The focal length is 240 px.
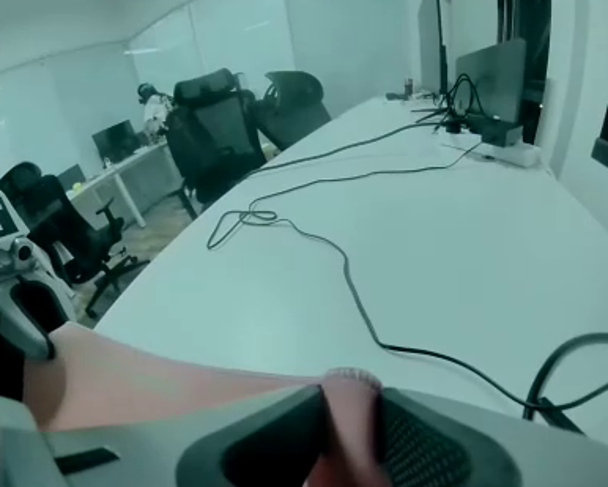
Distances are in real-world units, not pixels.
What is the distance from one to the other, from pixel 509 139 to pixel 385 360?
459 millimetres

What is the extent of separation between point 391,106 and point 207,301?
1.401 m

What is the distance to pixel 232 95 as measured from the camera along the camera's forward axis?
4.274 ft

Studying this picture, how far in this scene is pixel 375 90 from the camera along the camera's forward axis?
2258 millimetres

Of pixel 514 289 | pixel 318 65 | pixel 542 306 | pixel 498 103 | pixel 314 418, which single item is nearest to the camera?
pixel 314 418

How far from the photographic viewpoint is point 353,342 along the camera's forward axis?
0.500 feet

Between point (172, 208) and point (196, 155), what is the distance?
175.1 centimetres

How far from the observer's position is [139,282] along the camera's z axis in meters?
0.295

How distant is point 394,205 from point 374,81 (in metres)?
2.605

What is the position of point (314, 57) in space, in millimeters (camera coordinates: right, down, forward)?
(27, -1949, 2224)

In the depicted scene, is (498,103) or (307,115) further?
(307,115)

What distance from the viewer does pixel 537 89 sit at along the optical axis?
1.099 feet

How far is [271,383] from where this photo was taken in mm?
147

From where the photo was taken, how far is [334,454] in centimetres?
8.2

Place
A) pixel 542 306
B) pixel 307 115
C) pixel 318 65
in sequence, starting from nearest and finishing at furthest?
pixel 542 306 → pixel 307 115 → pixel 318 65

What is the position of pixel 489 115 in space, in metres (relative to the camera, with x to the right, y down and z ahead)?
(0.507, -0.391, 0.523)

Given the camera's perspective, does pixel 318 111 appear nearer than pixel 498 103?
No

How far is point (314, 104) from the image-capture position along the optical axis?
102.8 cm

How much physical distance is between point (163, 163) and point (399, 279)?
3.440m

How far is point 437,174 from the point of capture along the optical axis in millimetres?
348

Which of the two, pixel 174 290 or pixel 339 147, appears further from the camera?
pixel 339 147

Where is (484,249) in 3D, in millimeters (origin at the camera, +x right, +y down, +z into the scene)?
(172, 2, 188)

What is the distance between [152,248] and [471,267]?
2535mm
